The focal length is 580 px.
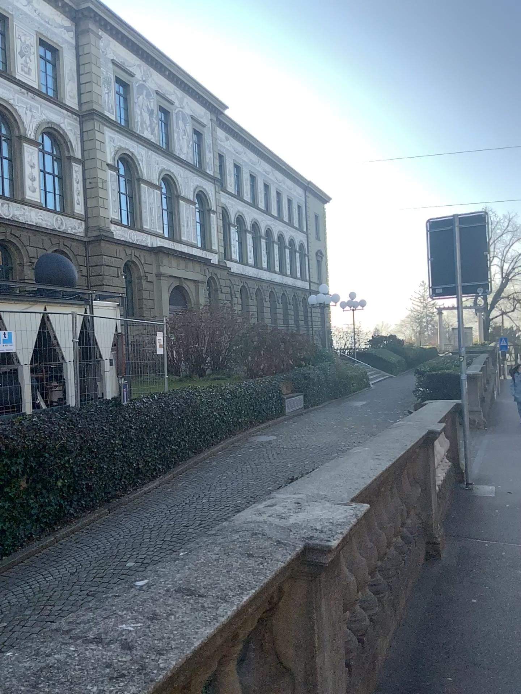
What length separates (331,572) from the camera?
198cm

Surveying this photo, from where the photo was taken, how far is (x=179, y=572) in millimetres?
1466

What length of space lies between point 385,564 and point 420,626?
1.30 feet

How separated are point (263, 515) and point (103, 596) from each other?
775 millimetres

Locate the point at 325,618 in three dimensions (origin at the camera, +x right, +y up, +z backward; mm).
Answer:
(231, -970, -2002)

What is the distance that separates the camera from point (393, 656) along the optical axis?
3109 millimetres

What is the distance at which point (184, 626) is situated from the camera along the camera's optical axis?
3.91 feet

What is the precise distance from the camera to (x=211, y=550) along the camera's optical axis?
164 centimetres

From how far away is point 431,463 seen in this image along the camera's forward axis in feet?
15.9

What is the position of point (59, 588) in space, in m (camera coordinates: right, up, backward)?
(-0.50, -0.62, -1.43)

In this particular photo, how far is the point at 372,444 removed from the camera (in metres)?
3.62

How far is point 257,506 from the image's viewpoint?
210 cm

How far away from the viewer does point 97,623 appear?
3.85 ft

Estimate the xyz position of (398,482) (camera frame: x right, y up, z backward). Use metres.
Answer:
(0.98, -1.01, -4.05)
